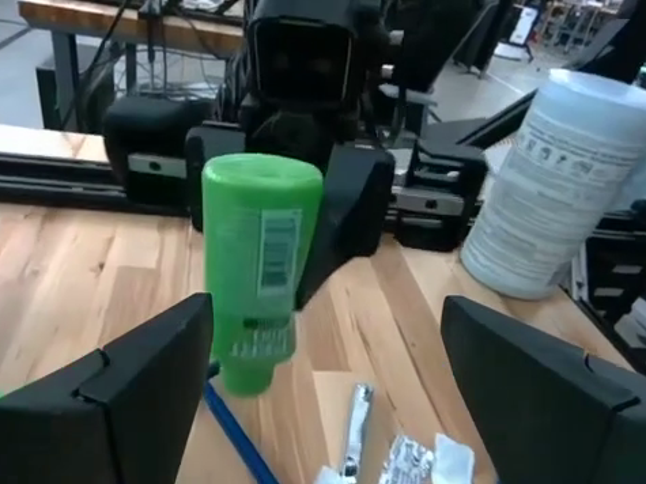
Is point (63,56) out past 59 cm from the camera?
Yes
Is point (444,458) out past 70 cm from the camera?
No
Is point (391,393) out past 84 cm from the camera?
No
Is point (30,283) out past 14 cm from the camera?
Yes
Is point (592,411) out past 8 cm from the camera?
No
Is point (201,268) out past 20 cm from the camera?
Yes
